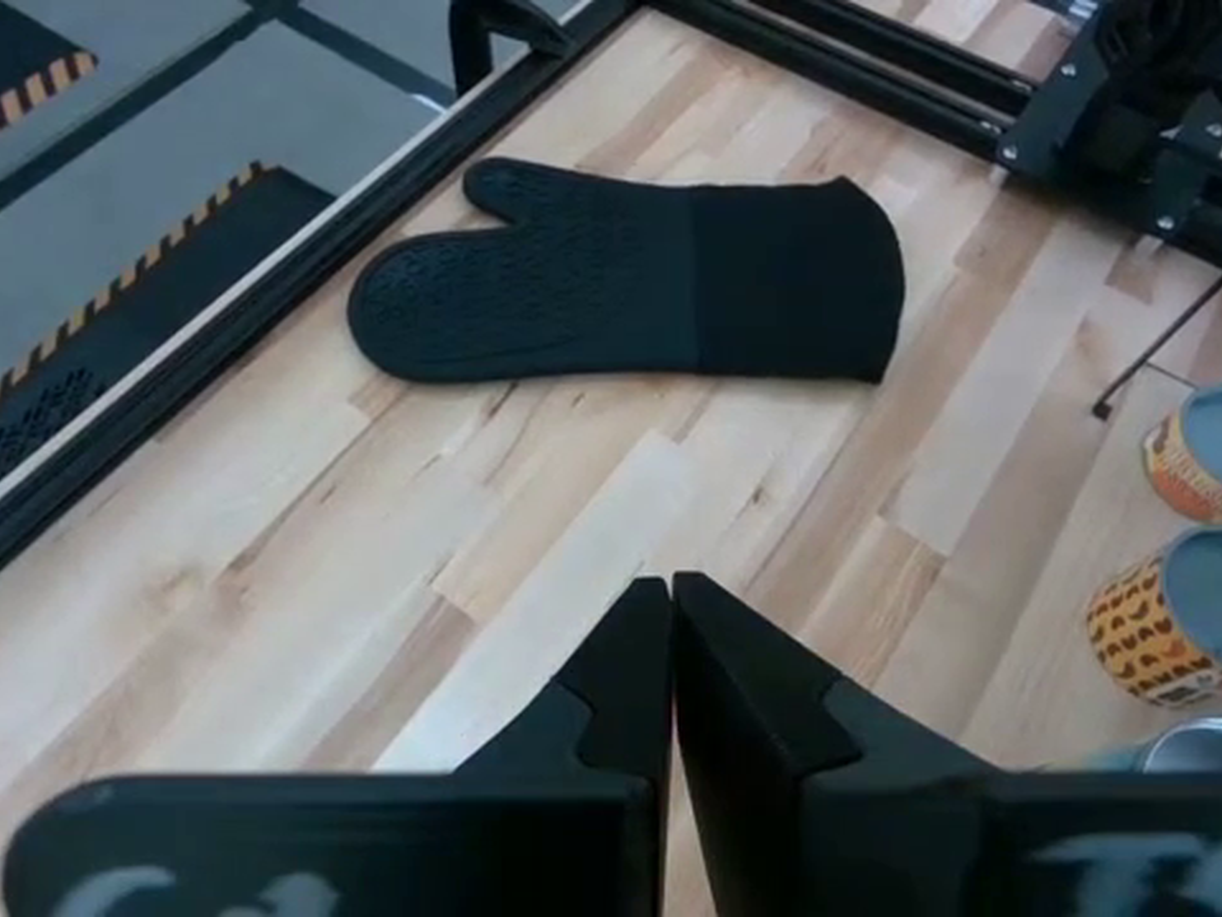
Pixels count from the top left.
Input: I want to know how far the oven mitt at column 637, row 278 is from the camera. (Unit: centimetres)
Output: Approx. 51.1 centimetres.
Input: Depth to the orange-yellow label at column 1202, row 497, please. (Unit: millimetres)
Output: Approx. 394 millimetres.
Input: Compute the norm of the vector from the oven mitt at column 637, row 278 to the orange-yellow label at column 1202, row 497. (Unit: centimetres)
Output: Approx. 32.0 centimetres.
